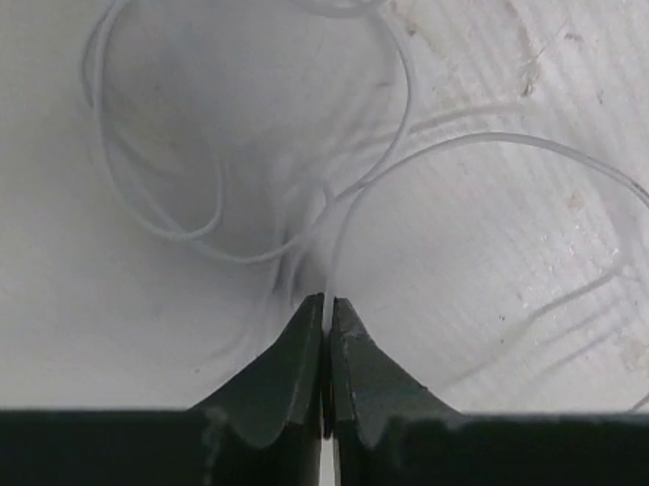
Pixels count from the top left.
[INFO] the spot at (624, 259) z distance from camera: 15 cm
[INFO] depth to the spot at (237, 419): 7 cm
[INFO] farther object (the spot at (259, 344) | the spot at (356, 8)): the spot at (259, 344)
